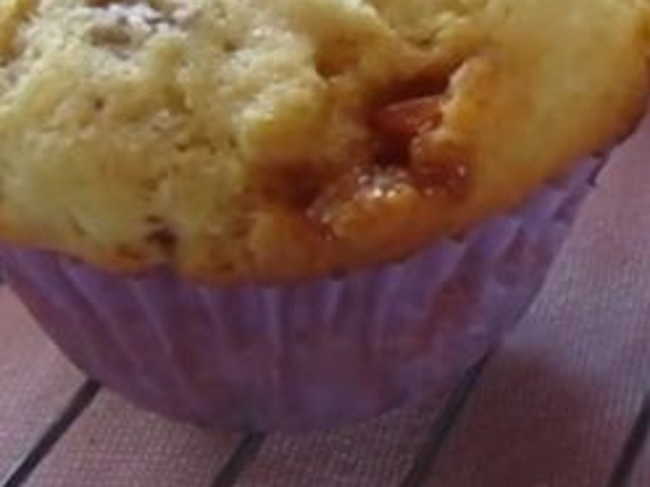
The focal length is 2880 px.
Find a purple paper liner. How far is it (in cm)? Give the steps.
Position in the image: (301, 322)
Edge pixels: (64, 348), (538, 290)
Size in pixels = √((538 − 64)² + (348 − 290)²) = 478 px
Physical size ≈ 5.4 cm
Depth = focal length × physical size / size in pixels = 2880 × 5.4 / 478 = 32.5 cm
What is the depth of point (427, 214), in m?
0.305
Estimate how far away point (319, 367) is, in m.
0.328
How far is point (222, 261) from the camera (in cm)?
30.1
